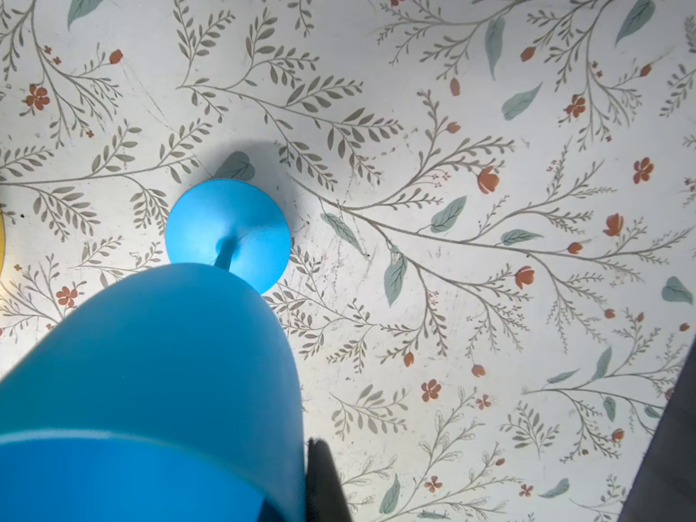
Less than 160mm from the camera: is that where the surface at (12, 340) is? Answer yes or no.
no
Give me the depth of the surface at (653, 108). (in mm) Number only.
275
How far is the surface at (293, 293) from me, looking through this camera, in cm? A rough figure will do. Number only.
24
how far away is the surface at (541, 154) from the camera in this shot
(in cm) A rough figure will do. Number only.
26
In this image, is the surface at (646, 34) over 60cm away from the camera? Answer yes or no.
no
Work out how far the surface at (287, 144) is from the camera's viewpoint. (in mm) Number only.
224
